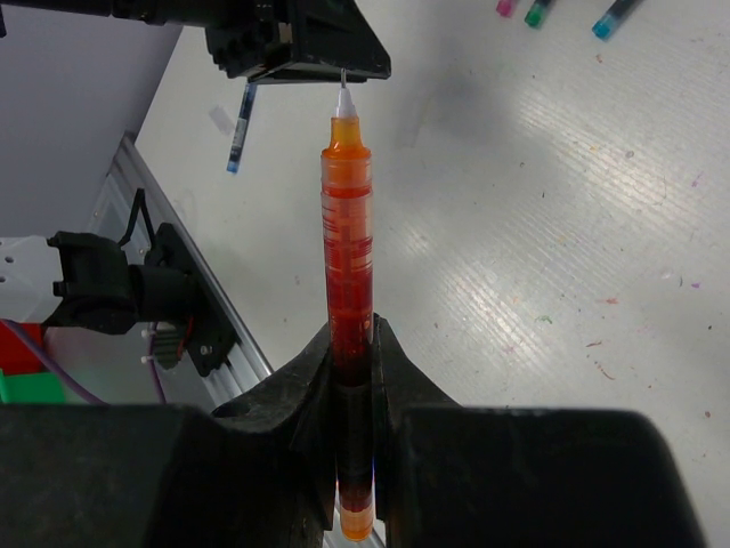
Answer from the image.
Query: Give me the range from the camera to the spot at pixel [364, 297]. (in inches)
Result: Roughly 3.7 in.
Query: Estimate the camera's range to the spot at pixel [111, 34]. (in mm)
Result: Roughly 562 mm.
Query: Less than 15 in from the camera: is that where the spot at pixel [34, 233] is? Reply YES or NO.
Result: NO.
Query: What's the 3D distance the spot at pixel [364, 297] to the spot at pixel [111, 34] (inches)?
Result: Roughly 25.6 in.
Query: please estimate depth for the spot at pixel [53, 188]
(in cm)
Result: Roughly 64.6 cm.
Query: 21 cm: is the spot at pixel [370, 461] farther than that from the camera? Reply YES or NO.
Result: NO.
